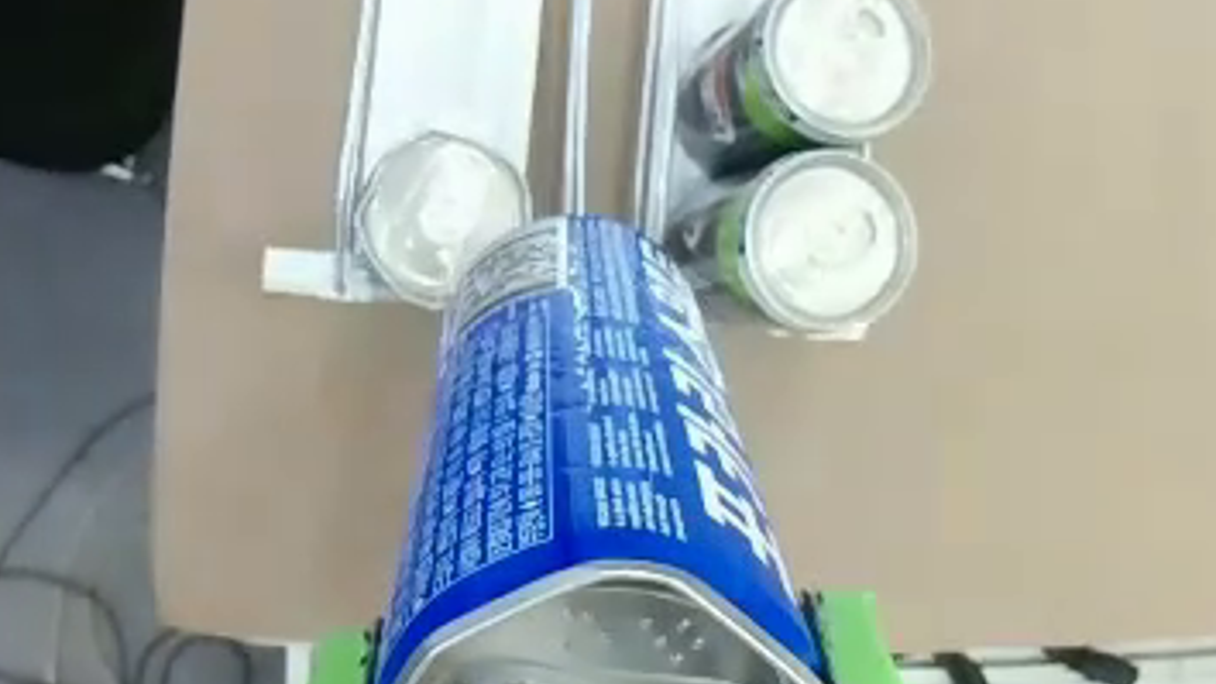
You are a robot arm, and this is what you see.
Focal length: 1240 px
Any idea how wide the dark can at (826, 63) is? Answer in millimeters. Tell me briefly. 49 mm, roughly.
